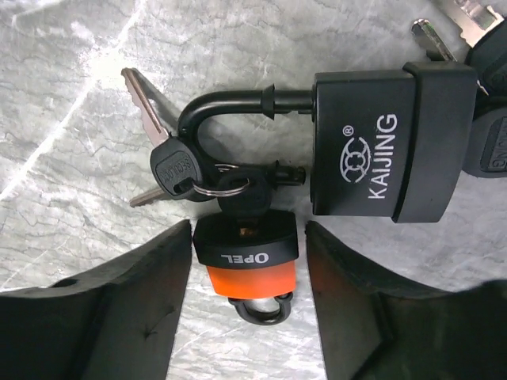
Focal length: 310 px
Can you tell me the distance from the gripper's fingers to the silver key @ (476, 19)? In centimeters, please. 11.7
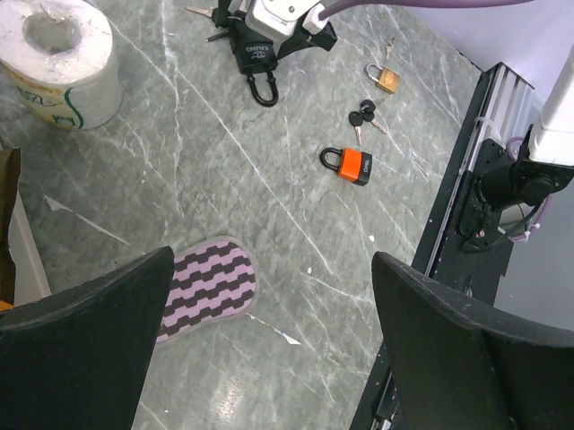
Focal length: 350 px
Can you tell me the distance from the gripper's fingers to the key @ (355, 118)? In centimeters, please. 42.5
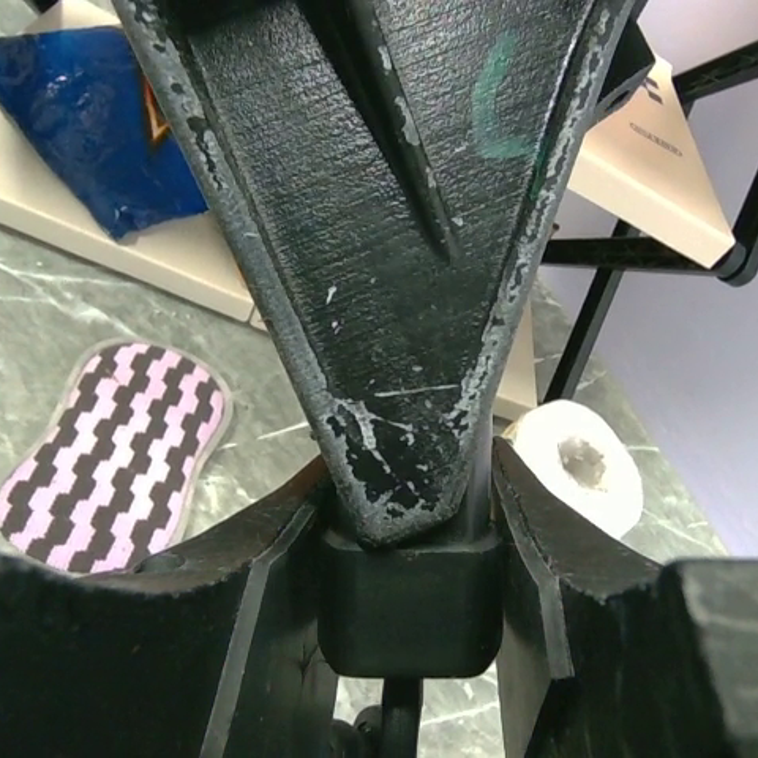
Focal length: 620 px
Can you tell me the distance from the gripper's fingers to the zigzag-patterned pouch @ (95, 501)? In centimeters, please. 24.2
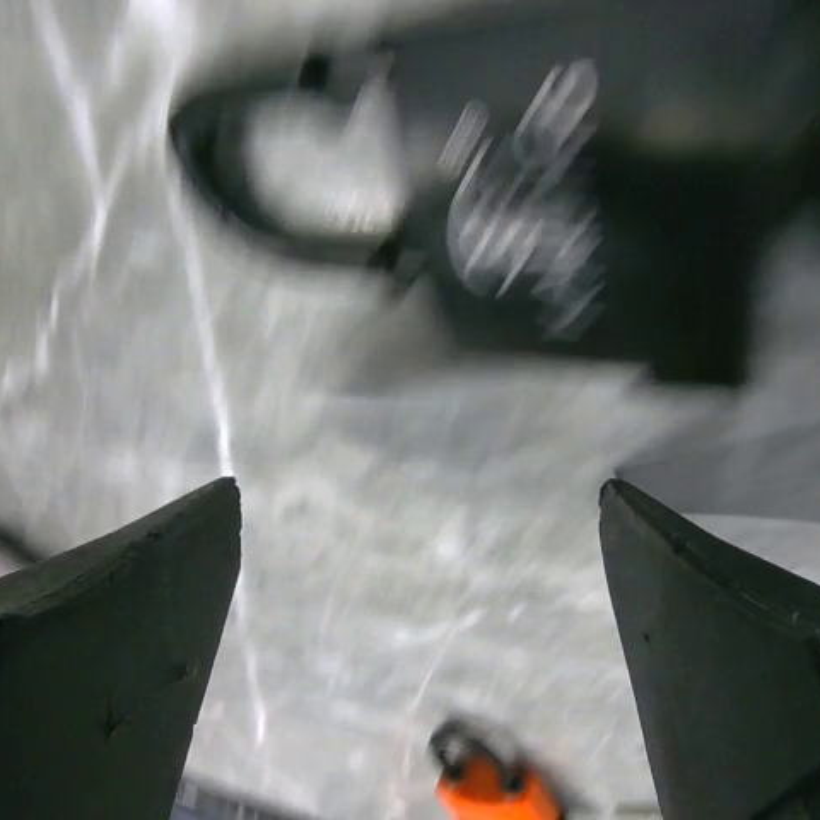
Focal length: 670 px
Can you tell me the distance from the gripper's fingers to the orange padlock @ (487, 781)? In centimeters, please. 16.8
